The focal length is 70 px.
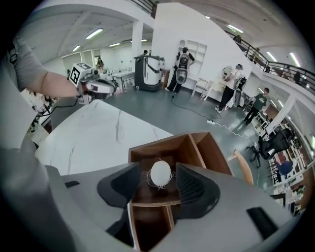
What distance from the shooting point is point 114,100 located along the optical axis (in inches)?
69.48

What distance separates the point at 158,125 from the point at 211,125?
1.226 metres

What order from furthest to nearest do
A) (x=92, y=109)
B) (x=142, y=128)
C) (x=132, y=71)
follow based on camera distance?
(x=132, y=71) → (x=92, y=109) → (x=142, y=128)

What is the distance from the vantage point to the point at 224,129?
1.523 metres

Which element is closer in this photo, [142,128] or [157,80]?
[142,128]

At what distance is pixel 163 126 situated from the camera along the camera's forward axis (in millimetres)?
1358

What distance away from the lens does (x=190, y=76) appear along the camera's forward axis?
2155mm

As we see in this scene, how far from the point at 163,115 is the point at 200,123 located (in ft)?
2.706

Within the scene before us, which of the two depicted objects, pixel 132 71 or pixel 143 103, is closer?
pixel 143 103

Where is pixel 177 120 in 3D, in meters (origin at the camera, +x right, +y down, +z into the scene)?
(0.392, -0.151, 1.514)

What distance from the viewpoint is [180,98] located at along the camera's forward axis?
7.267 ft

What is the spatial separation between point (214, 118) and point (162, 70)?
229.9 cm

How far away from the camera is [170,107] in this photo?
5.838 feet

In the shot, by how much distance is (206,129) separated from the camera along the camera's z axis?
142.5cm

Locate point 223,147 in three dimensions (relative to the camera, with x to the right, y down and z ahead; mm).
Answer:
(1282, 403, 1175)

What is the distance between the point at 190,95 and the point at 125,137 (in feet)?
9.346

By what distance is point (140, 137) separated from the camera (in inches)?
9.71

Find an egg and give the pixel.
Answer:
(160, 172)
